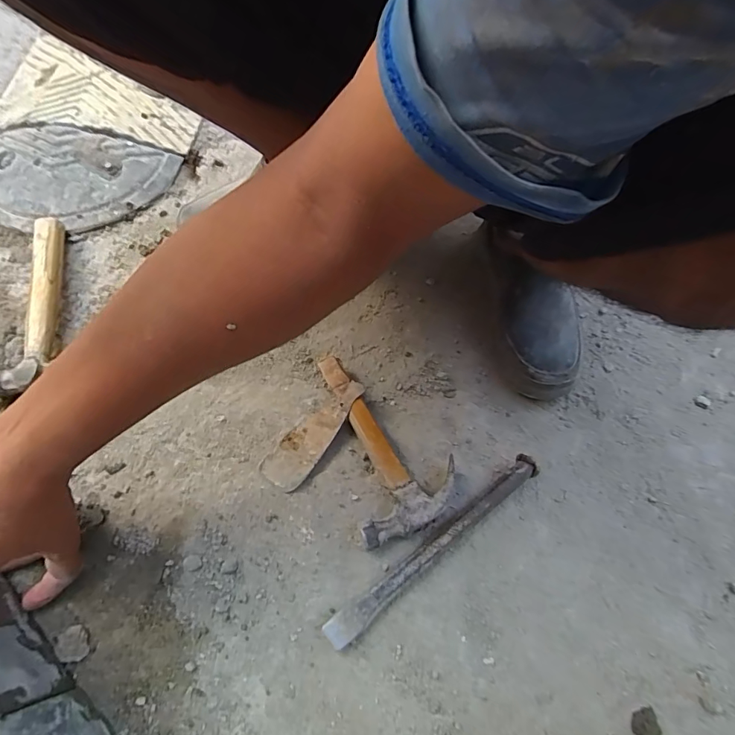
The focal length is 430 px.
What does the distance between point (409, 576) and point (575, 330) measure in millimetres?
334

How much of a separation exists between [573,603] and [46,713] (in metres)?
0.39

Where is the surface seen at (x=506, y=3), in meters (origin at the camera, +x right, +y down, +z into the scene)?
(0.041, -0.106, 0.136)

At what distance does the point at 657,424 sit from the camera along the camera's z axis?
0.46 m

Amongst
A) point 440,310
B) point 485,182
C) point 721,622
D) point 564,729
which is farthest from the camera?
point 440,310

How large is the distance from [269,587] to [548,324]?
0.40 m

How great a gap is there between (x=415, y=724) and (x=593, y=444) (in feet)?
1.02

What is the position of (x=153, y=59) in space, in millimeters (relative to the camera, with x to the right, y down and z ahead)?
(-173, -247, 379)

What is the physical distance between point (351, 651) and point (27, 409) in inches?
10.95

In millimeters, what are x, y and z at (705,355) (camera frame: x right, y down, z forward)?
(430, -13, 535)

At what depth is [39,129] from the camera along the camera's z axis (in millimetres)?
665

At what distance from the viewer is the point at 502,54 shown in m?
0.14

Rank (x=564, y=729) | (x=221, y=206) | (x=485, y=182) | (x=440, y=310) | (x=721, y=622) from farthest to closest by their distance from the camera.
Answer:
(x=440, y=310), (x=721, y=622), (x=564, y=729), (x=221, y=206), (x=485, y=182)

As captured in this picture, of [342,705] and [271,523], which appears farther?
[271,523]

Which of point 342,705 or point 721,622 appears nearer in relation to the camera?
point 342,705

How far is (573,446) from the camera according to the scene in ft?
1.46

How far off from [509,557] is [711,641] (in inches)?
6.99

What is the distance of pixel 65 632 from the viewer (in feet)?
1.04

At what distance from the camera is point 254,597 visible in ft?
1.10

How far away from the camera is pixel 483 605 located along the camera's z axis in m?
0.33

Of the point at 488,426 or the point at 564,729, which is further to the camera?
the point at 488,426

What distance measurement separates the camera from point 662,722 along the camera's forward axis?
0.30 metres

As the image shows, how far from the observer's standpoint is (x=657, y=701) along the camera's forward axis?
302 millimetres
